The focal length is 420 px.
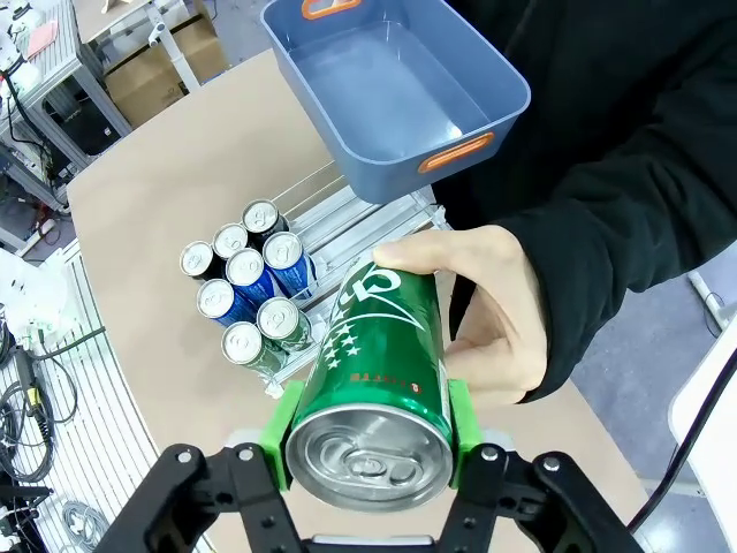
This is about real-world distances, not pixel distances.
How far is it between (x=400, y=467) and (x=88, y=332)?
3.052 ft

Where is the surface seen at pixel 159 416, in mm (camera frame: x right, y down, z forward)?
(-337, 212, 596)

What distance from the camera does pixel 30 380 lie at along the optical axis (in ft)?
2.360

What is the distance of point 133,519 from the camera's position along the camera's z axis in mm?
75

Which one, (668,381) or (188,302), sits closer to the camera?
(188,302)

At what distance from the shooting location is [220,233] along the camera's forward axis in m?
0.550

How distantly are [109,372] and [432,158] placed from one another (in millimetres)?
791

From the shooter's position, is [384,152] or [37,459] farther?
[37,459]

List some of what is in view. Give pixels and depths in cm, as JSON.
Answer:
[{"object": "green can", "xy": [374, 375], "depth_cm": 13.7}]

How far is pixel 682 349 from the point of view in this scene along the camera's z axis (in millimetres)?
1423

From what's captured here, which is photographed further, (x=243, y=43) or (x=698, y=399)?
(x=243, y=43)

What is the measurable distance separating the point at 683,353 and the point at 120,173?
2.083 meters

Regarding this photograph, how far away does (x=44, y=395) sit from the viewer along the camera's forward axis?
74.0 cm

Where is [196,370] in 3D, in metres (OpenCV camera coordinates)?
(-0.272, 0.134, 0.616)

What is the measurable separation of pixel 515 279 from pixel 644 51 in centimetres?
34.5

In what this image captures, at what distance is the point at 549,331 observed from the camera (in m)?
0.229

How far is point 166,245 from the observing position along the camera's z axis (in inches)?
27.25

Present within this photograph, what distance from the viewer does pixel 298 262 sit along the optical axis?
0.519 m
